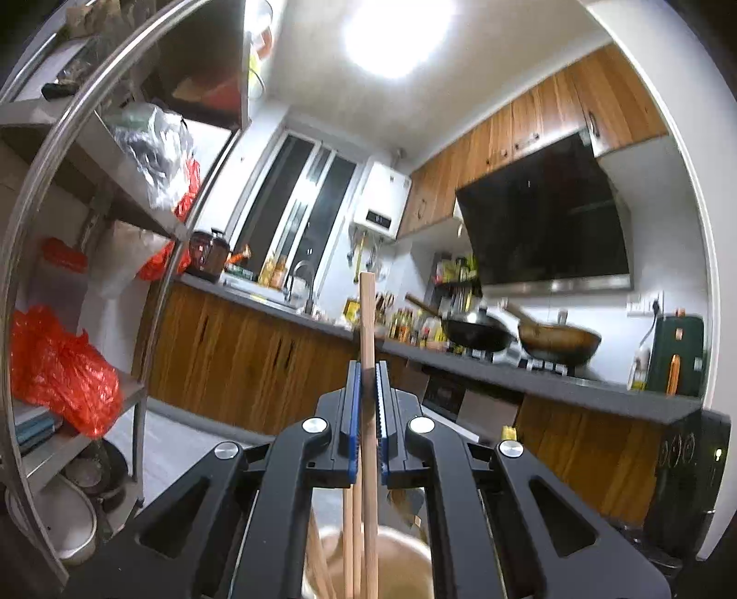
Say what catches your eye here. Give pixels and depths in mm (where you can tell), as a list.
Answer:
- wooden chopstick (367, 323): 133 mm
- beige cup (396, 567)
- wooden kitchen counter (507, 369): 601 mm

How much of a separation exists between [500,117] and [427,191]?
2.474 ft

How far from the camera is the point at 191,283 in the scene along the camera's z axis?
1.226 m

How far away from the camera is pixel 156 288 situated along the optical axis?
3.849 feet

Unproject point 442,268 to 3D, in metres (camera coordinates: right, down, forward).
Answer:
(0.515, -0.223, 1.832)

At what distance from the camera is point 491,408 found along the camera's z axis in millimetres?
634

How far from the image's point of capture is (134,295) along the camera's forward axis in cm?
101.1

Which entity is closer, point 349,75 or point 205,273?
point 205,273

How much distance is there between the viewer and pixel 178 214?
99.1 centimetres

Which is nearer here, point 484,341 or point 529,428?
point 529,428

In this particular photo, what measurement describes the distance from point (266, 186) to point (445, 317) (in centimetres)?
173.4

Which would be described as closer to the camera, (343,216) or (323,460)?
(323,460)

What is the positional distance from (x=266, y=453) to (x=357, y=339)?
1458 mm

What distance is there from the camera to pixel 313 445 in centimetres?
7.1

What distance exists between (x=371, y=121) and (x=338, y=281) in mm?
1357

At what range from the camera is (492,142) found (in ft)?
4.103

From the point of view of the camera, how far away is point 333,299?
6.771 ft

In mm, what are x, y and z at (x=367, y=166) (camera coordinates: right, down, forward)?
(18, -1132, 2172)
